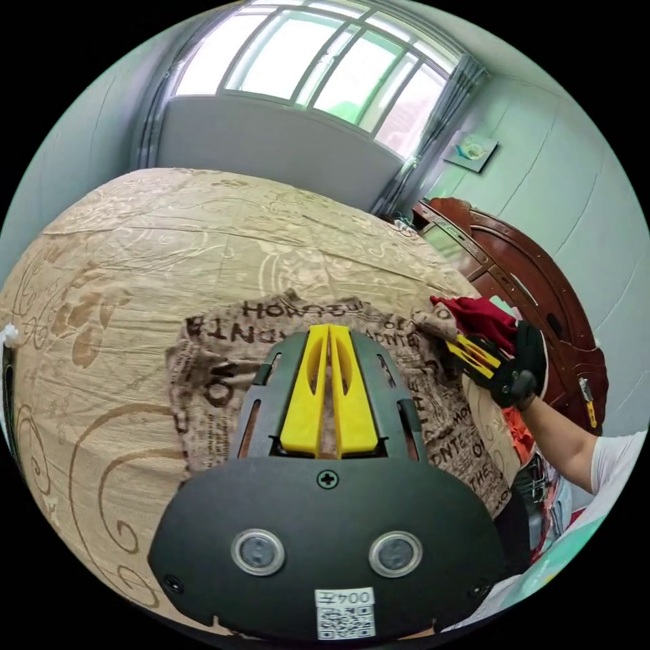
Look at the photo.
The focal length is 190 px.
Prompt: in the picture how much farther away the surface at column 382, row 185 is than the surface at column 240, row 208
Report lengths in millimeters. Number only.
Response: 1287

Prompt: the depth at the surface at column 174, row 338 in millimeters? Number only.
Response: 232

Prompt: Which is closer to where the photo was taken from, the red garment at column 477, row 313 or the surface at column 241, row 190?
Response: red garment at column 477, row 313

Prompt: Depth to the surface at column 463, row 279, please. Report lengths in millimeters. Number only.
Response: 1102

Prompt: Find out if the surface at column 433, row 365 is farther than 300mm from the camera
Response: Yes

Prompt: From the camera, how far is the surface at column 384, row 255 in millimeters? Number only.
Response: 814

